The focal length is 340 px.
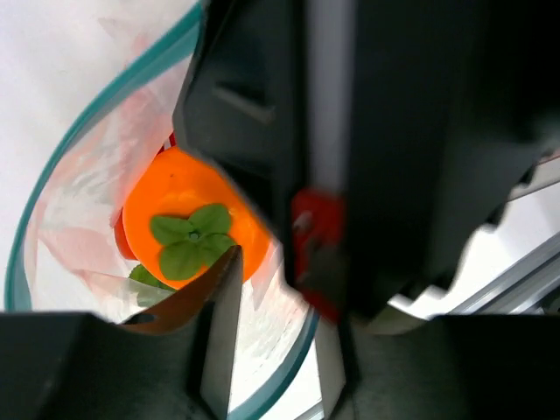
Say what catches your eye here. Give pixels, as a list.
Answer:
- zipper strip (297,350)

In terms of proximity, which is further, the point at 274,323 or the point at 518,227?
the point at 518,227

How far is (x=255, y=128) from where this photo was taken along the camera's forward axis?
0.282 feet

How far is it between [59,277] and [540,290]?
0.458 metres

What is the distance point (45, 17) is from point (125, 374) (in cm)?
29.7

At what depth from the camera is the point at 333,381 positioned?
8.6 cm

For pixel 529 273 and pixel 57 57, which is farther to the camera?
pixel 529 273

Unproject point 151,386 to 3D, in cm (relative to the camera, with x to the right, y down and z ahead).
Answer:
(-2.1, 2.8, 5.5)

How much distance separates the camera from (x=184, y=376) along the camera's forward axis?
0.201 feet

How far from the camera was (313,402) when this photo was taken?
0.323 m

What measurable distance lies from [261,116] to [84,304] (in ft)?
0.862

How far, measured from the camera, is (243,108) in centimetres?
8.6

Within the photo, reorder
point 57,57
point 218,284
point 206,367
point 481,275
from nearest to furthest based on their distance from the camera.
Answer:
point 206,367, point 218,284, point 57,57, point 481,275

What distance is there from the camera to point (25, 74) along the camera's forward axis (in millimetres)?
246

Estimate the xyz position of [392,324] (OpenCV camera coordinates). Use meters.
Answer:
(0.024, 0.024, 0.074)

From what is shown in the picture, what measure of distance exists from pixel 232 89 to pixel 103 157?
21.2 centimetres

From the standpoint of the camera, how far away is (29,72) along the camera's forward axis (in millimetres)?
246

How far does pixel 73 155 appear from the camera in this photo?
0.841 ft
